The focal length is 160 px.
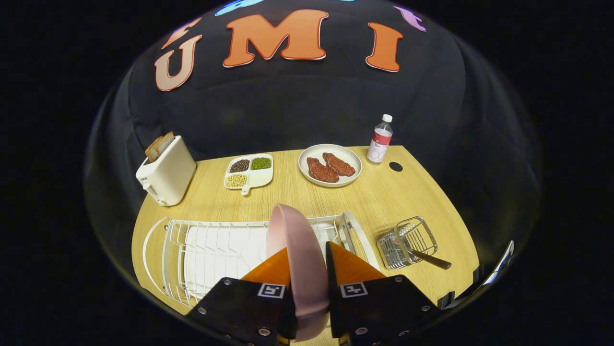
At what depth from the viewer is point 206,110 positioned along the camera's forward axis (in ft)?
1.501

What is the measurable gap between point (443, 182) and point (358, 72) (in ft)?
2.958

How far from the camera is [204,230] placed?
0.296 metres

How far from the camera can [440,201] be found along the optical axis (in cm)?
38.9

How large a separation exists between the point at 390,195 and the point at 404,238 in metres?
0.163

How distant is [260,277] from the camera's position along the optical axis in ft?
0.254

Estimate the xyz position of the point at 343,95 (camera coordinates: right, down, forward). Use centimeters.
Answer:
(11.7, -35.2, 49.4)

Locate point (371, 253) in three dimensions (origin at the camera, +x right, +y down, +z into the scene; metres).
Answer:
(0.077, 0.109, 0.171)

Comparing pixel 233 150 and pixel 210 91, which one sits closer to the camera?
pixel 210 91

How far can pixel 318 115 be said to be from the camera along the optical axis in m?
0.550

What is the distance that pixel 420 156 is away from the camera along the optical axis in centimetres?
75.1

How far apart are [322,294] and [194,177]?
581 mm

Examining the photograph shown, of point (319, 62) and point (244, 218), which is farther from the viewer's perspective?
point (319, 62)

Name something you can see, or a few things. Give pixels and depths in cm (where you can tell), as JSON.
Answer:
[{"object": "spoon", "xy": [431, 261]}, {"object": "water bottle", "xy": [380, 140]}, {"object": "small wire basket", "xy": [408, 240]}, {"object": "white toaster", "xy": [168, 175]}, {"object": "white wire dish rack", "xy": [216, 245]}, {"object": "pink plate", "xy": [298, 254], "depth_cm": 9.4}]

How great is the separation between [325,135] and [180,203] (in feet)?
2.004

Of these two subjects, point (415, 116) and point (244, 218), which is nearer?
point (244, 218)

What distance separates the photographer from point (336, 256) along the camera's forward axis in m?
0.109

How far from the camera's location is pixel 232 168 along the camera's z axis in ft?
1.560
